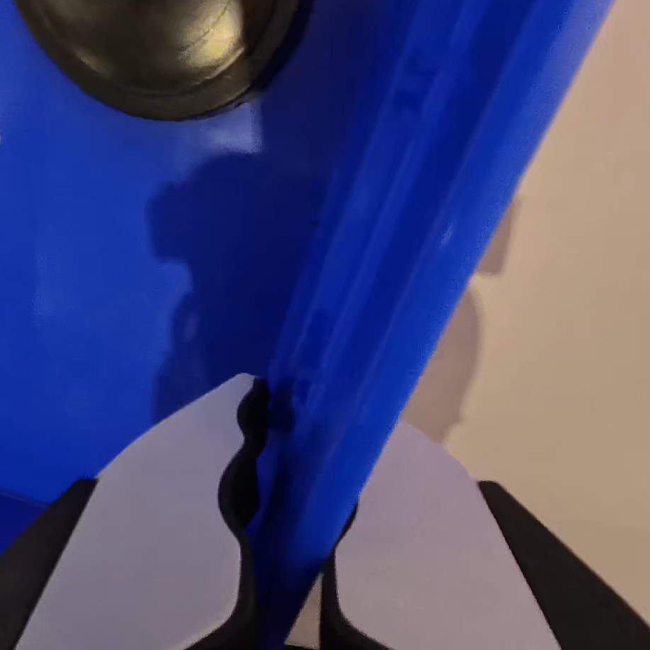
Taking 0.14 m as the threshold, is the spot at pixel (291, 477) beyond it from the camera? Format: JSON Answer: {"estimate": false}
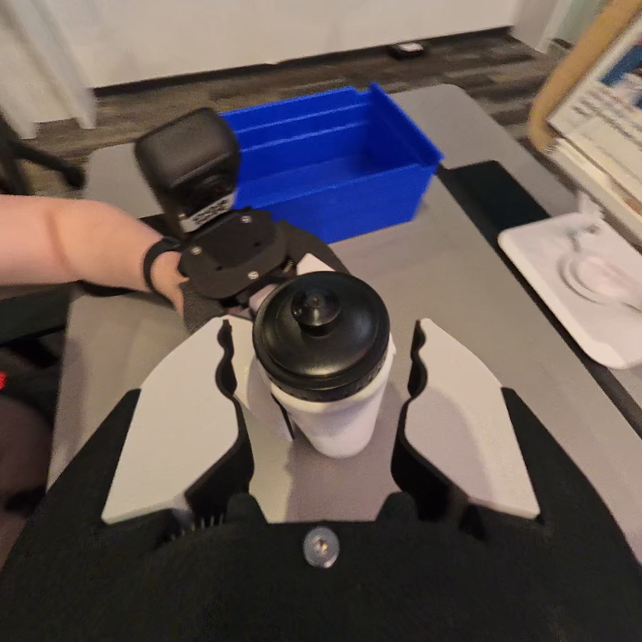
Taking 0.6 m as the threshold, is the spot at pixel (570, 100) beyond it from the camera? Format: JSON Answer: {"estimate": false}
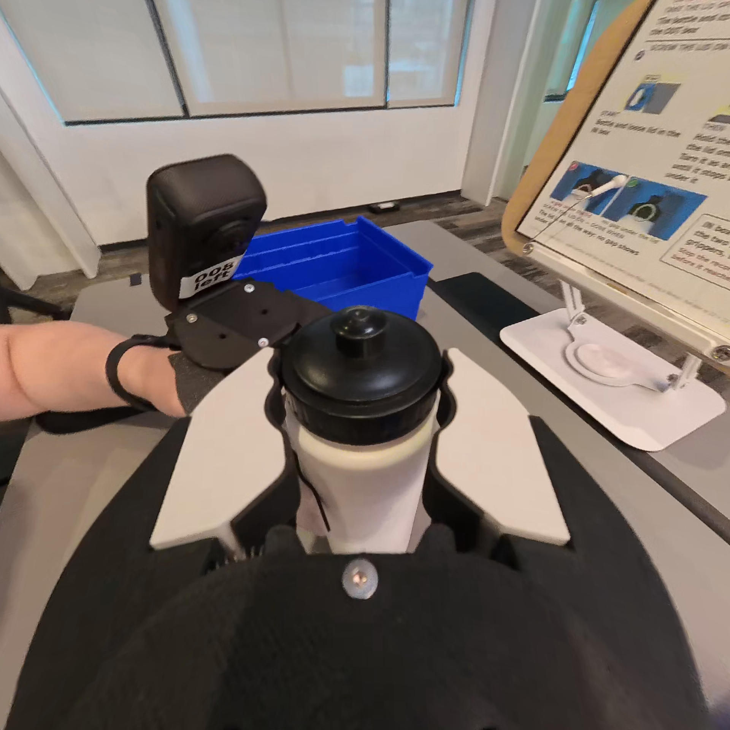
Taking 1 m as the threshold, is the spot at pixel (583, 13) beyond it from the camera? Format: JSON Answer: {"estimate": true}
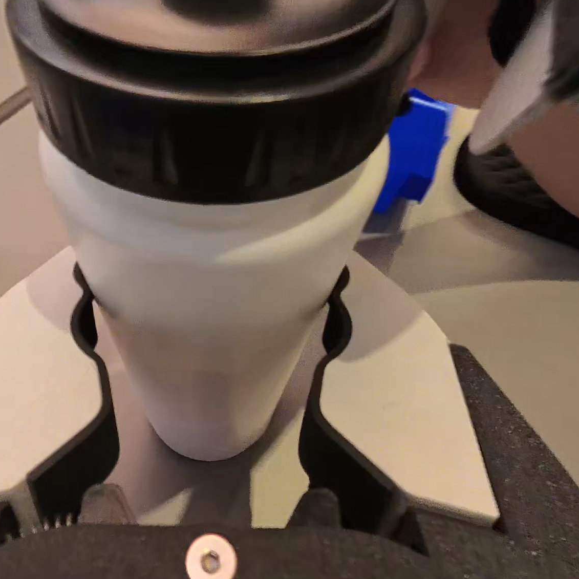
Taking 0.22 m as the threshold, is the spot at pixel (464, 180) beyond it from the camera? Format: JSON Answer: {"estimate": true}
